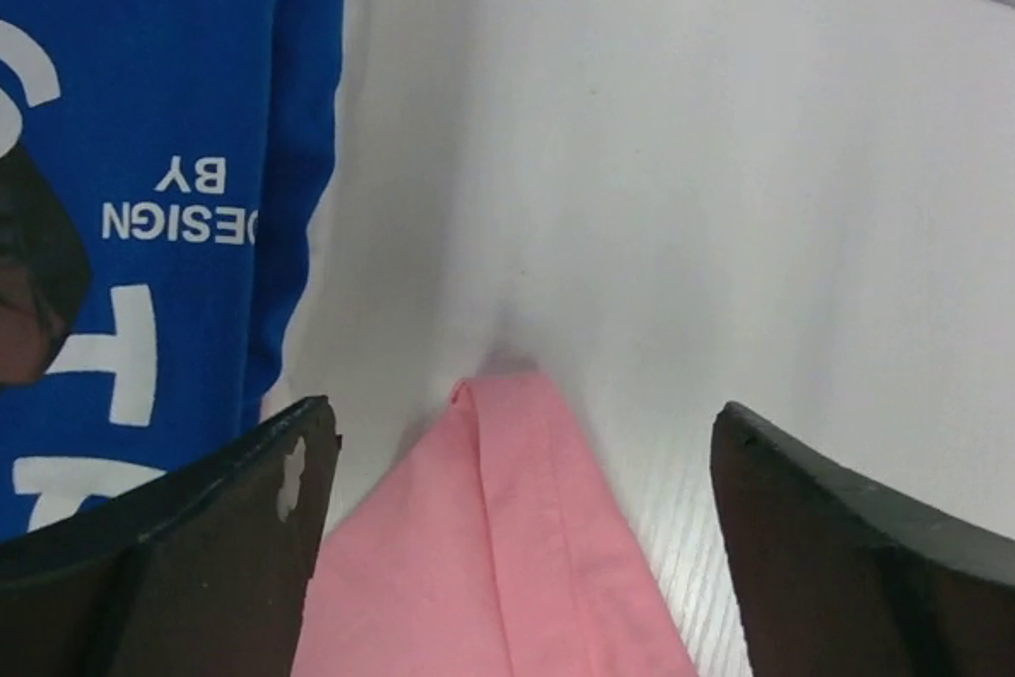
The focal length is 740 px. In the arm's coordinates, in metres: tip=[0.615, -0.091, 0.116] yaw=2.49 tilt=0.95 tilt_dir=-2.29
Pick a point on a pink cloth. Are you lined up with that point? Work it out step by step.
Pink cloth: at (491, 628)
Spot straight below the gripper: (488, 405)
Error right in the image ≈ 0.002 m
Error up in the image ≈ -0.072 m
Image right, in the arm's axes = (cos(yaw), sin(yaw)) = (cos(2.49), sin(2.49)) = (-0.795, 0.606)
Image up, in the arm's axes = (-sin(yaw), cos(yaw)) = (-0.606, -0.795)
Move = error right * image right + error up * image up = 0.002 * (-0.795, 0.606) + (-0.072) * (-0.606, -0.795) = (0.042, 0.058) m
Target = tip + move = (0.615, -0.091) + (0.042, 0.058) = (0.657, -0.033) m
Length of the move = sqrt(0.042^2 + 0.058^2) = 0.072 m
Lined up (within 0.02 m)? 0.072 >= 0.02, so no
